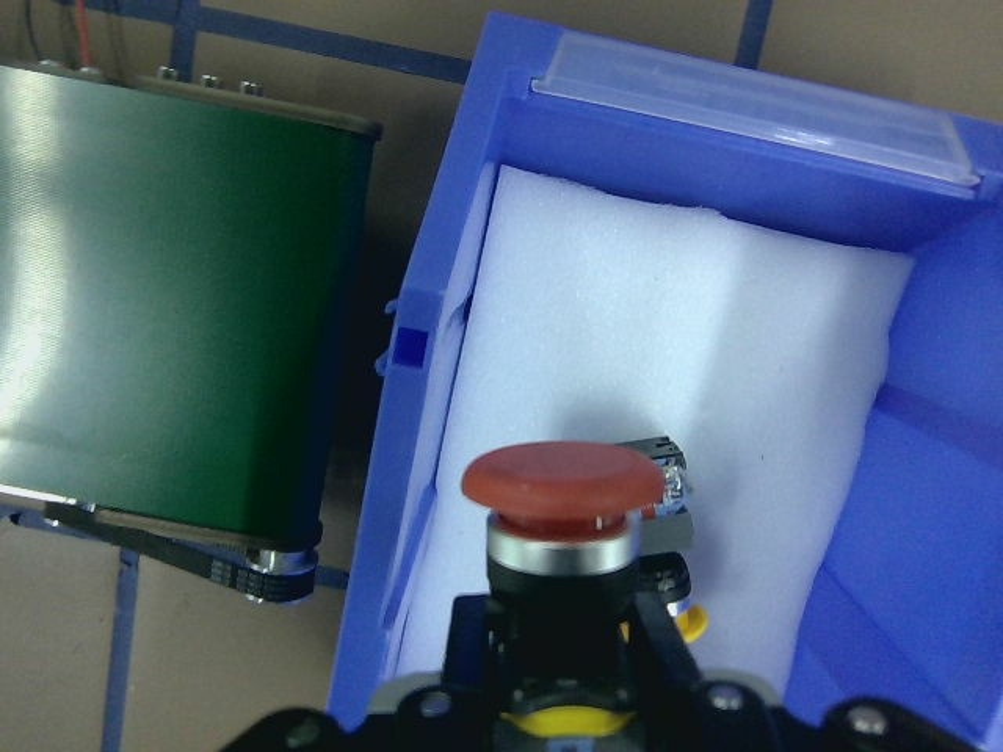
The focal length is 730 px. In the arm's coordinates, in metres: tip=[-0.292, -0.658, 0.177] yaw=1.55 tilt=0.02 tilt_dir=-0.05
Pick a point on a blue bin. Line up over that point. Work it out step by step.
Blue bin: pixel (809, 160)
Spot straight below the gripper: (558, 640)
Offset right in the image: about 0.096 m
Offset up in the image: about 0.119 m
Image right, in the arm's axes = (cos(yaw), sin(yaw)) = (cos(1.55), sin(1.55)) = (0.021, 1.000)
Image up, in the arm's axes = (-sin(yaw), cos(yaw)) = (-1.000, 0.021)
Move = offset right * image right + offset up * image up = 0.096 * (0.021, 1.000) + 0.119 * (-1.000, 0.021) = (-0.117, 0.098) m
New position = tip + move = (-0.292, -0.658) + (-0.117, 0.098) = (-0.409, -0.560) m
Distance to move = sqrt((-0.117)^2 + 0.098^2) = 0.153 m
Lined up already (within 0.02 m)? 0.153 >= 0.02, so no
